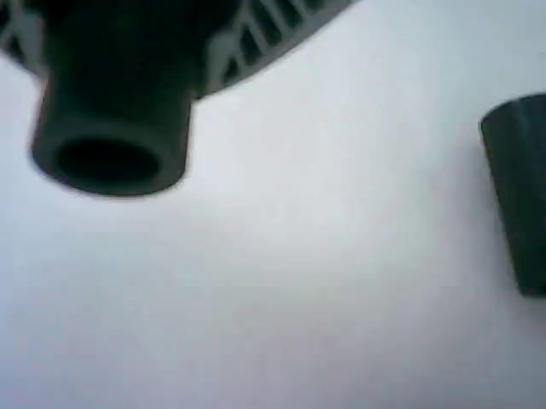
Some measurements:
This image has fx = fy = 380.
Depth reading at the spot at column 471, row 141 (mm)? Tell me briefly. 158 millimeters.
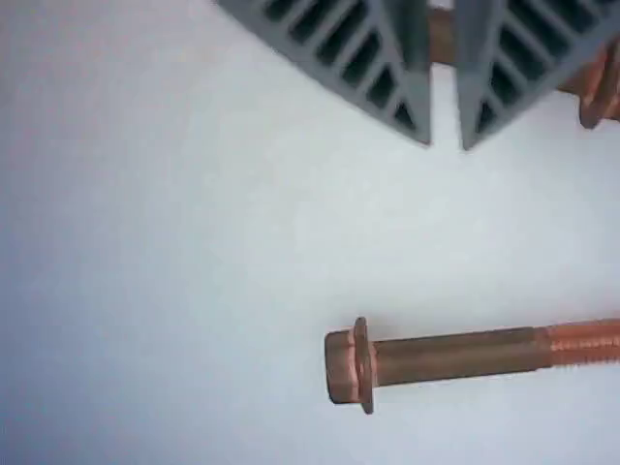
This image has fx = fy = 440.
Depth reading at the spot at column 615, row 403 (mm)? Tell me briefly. 175 millimeters.
